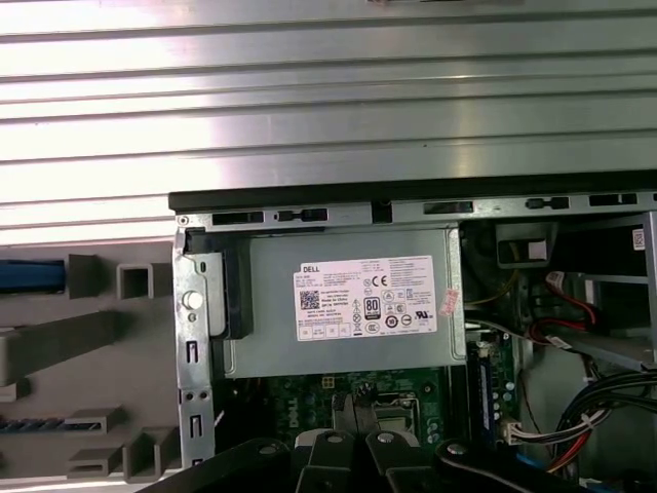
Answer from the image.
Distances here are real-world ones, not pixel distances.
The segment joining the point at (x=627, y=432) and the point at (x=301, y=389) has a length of 31 centimetres.
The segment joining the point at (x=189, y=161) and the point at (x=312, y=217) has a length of 22 centimetres.
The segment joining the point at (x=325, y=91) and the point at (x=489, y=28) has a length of 17 centimetres.
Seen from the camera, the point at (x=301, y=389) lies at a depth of 36 centimetres.
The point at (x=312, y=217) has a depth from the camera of 21 centimetres.
